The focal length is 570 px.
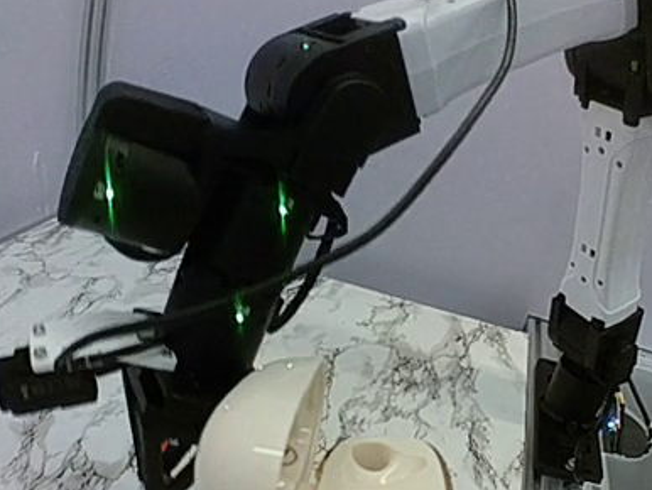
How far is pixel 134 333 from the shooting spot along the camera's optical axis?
0.272 metres

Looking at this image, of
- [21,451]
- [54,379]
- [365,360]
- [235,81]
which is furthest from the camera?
[235,81]

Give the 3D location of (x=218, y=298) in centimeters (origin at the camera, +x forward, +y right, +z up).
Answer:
(27.5, -5.2, -2.6)

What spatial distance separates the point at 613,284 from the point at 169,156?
0.373 meters

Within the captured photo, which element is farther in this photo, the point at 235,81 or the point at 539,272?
the point at 235,81

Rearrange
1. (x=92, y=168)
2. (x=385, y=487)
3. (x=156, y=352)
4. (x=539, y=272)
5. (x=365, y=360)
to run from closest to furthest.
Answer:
(x=385, y=487), (x=92, y=168), (x=156, y=352), (x=365, y=360), (x=539, y=272)

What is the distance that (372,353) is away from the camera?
61.2 cm

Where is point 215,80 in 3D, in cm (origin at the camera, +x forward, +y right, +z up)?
(78.9, -16.1, 23.6)

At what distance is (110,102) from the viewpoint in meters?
0.227

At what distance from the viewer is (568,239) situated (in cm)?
69.6

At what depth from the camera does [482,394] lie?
0.565 metres

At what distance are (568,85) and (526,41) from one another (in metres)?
0.399

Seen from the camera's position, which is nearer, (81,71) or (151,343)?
(151,343)

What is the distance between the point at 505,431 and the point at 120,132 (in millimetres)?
446

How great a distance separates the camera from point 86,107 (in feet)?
2.780

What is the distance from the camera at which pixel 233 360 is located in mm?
282

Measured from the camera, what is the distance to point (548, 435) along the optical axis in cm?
50.5

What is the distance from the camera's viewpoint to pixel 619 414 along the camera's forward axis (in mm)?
551

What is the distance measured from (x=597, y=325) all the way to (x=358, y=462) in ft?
1.418

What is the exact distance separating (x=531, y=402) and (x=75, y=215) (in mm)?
501

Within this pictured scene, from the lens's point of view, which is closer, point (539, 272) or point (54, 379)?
point (54, 379)

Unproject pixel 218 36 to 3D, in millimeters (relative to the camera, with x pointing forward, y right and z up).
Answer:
(764, -155, 295)

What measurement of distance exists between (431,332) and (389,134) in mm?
445
